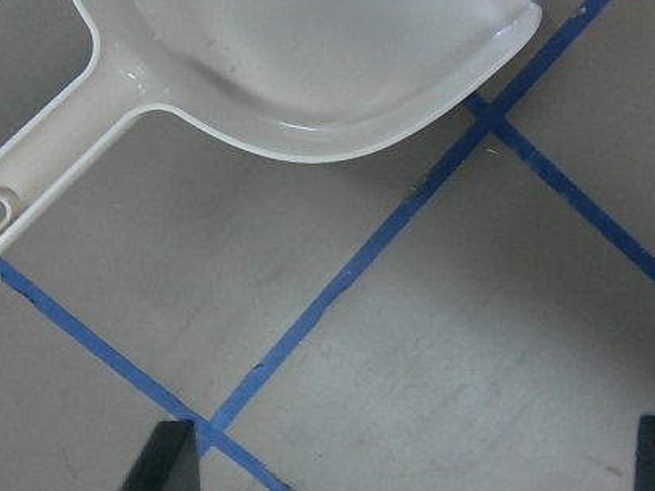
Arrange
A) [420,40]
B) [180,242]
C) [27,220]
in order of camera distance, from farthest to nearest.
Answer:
[180,242], [420,40], [27,220]

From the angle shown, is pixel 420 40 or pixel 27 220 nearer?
pixel 27 220

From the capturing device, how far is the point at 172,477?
0.412ft

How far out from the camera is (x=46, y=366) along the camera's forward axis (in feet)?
1.390

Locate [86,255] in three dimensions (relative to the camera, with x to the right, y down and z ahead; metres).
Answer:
(-0.131, 0.005, 0.411)

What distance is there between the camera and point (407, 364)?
0.417 meters

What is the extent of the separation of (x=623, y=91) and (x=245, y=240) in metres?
0.217

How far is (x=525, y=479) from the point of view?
428 mm

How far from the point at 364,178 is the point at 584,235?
0.407ft

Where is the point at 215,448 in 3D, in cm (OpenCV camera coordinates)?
(-6.4, 11.7, 43.0)

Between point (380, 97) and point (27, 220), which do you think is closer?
point (27, 220)

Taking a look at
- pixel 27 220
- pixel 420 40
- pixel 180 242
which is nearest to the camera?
pixel 27 220

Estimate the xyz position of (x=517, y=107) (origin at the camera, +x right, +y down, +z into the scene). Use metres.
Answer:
(0.100, -0.073, 0.389)

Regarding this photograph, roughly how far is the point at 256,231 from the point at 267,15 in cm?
11.3

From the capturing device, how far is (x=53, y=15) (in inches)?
15.25

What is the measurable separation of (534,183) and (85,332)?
26.1 centimetres

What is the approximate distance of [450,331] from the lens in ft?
1.354

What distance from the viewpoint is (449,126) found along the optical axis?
0.392 meters

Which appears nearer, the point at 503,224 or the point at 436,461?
the point at 503,224

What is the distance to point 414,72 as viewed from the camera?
384 mm

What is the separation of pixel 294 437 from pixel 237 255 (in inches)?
4.37

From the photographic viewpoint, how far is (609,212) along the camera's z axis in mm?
397
